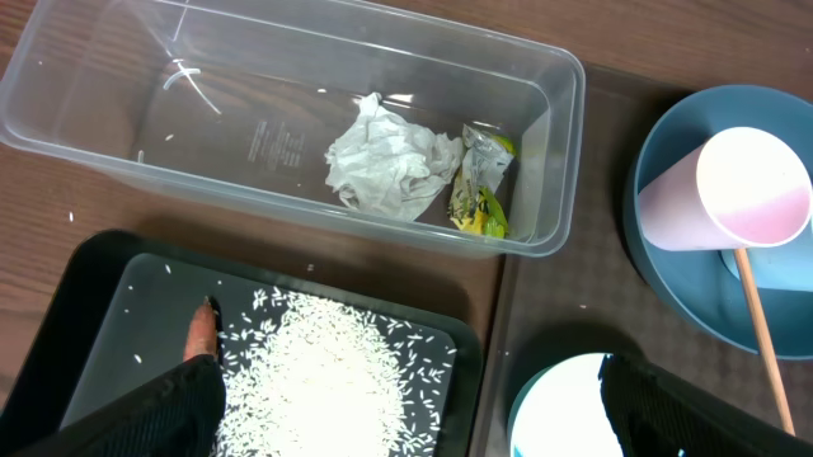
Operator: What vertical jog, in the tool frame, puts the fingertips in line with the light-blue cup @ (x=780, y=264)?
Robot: down: 7.0 centimetres
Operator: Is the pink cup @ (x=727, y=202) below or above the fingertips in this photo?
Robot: above
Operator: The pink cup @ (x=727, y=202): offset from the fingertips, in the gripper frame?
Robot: right: 20.6 centimetres, down: 2.9 centimetres, forward: 17.5 centimetres
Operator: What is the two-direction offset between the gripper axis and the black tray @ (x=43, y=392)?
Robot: left: 22.9 centimetres, down: 13.3 centimetres
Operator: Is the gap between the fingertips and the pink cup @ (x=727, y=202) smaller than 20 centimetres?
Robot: nope
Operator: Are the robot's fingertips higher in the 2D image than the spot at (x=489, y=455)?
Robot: yep
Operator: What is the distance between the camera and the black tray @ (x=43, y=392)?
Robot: 25.6 centimetres
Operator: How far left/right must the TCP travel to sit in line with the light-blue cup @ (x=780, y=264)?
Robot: right: 25.0 centimetres
